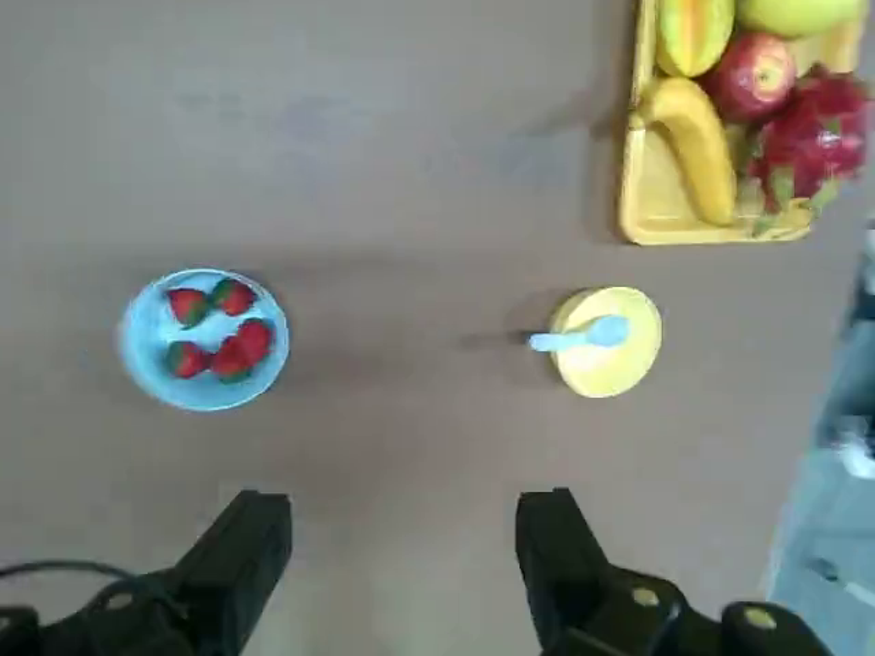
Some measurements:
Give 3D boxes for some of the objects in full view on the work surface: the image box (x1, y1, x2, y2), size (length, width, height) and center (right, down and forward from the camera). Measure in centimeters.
blue plate: [119, 269, 290, 411], [12.5, 11.0, 4.6], [-19.2, 0.8, 44.7] cm
yellow bowl: [551, 287, 662, 398], [12.2, 11.3, 4.6], [17.1, 1.1, 56.3] cm

